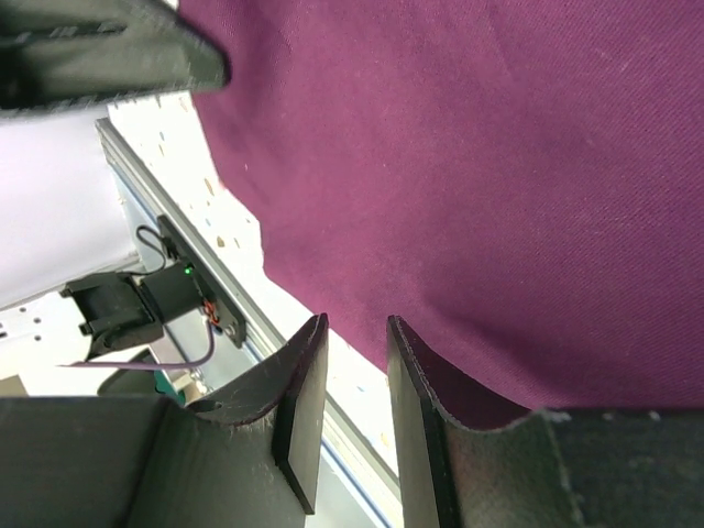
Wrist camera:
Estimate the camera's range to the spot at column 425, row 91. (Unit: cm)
12 cm.

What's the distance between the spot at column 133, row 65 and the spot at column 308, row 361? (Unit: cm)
roughly 13 cm

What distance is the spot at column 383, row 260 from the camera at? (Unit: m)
0.17 m.

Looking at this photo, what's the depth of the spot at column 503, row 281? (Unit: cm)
It's 13 cm away.

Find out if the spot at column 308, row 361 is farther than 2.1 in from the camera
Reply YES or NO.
YES.

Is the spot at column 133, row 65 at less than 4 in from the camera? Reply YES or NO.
NO.

